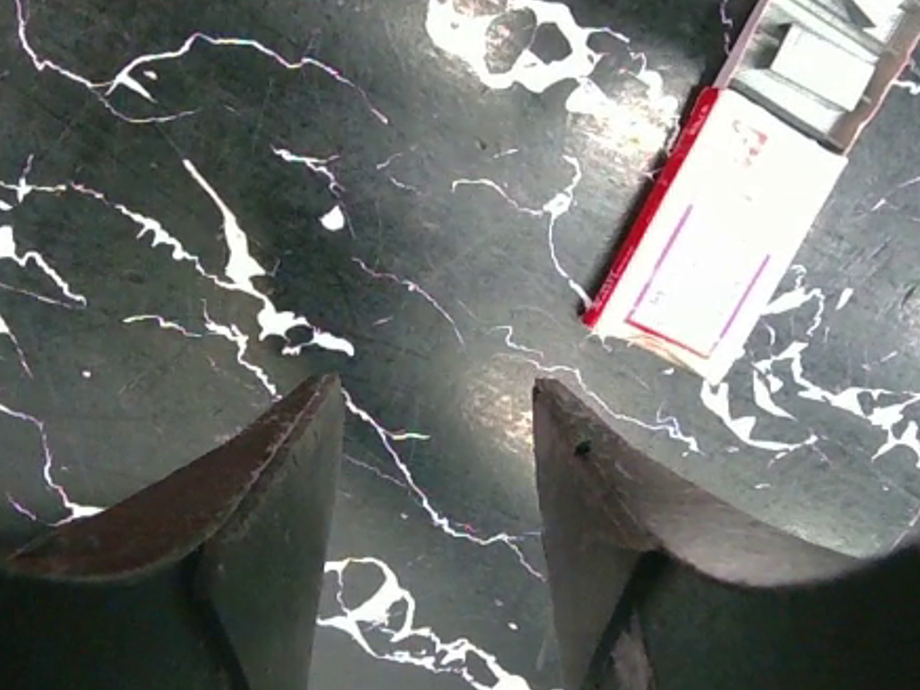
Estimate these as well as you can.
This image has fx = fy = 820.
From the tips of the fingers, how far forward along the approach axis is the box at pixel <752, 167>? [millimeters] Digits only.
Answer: 75
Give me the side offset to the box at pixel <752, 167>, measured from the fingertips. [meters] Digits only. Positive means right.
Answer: 0.078
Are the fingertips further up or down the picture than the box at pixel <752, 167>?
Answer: down
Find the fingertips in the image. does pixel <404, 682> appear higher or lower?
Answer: lower
